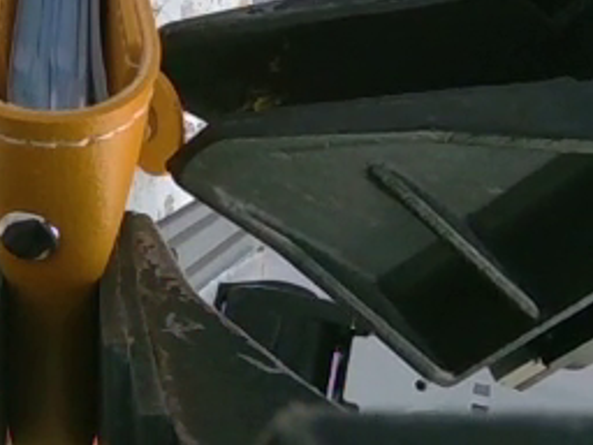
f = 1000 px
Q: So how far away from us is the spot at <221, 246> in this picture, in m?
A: around 0.76 meters
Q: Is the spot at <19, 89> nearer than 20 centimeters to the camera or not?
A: yes
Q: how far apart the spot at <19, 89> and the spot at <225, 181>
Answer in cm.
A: around 7 centimeters
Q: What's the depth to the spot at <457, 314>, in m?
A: around 0.21 meters
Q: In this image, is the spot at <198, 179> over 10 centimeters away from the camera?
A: yes
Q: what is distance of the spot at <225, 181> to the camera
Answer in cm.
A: around 17 centimeters
